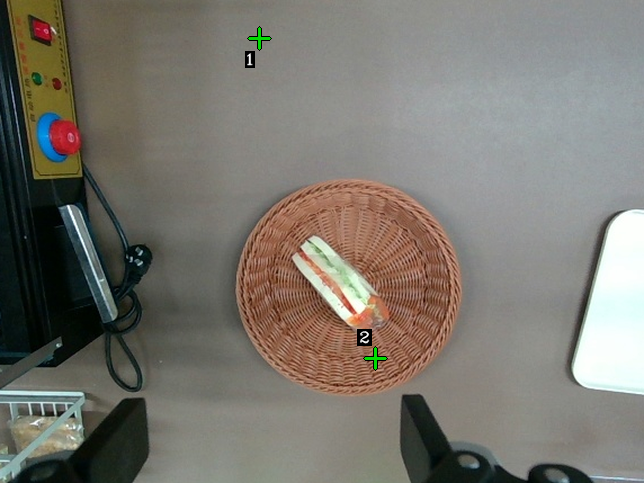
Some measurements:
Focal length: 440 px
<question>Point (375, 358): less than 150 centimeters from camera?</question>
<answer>Yes</answer>
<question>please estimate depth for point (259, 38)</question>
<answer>The depth is 57.3 centimeters.</answer>
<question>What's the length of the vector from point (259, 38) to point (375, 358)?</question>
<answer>Just about 45.9 centimeters.</answer>
